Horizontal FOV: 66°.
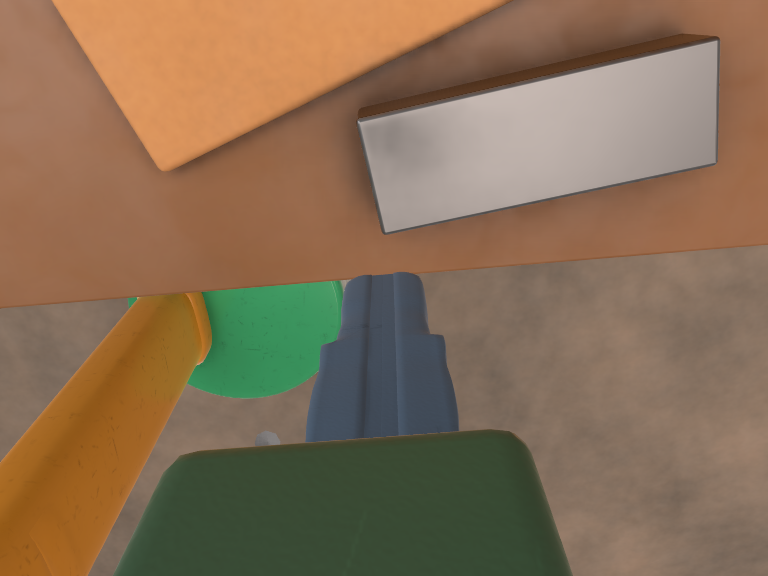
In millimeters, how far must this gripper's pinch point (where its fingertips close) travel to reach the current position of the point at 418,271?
123

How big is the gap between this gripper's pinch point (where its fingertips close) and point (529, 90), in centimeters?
11.2

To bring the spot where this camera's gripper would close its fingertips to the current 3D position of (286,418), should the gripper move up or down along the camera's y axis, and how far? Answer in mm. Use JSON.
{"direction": "down", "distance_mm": 283}

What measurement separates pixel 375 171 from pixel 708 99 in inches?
5.19

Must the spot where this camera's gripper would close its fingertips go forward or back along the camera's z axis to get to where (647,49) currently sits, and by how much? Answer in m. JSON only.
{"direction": "forward", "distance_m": 0.057}

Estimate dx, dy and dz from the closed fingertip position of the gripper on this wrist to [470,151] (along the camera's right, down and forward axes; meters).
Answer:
(0.034, -0.058, 0.066)

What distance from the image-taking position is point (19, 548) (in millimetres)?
479

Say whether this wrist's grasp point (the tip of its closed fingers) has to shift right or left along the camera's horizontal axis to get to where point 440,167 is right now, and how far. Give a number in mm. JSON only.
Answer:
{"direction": "right", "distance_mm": 22}

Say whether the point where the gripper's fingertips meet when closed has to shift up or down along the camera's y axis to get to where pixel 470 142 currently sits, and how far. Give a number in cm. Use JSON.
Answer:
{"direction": "up", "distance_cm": 6.1}

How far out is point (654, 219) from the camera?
279 mm

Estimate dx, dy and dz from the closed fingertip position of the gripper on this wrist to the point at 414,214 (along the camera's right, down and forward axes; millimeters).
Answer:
(12, -34, 78)

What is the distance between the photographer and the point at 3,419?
1.29 meters

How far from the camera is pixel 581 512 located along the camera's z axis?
1415 millimetres

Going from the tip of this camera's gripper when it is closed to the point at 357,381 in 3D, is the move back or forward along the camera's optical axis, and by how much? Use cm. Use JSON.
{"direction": "back", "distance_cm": 5.4}

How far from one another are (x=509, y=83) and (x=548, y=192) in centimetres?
4.7

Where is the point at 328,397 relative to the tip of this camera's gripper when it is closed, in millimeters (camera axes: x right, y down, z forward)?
(-11, 17, -57)

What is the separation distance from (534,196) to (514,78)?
0.156ft

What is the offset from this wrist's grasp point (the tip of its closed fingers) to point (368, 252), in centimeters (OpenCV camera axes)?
(-0.8, -2.1, 11.7)

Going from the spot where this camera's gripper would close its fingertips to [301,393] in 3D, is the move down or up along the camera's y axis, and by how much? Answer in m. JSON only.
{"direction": "down", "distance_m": 0.223}

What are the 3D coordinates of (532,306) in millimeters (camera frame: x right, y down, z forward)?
(297, 37, 1176)
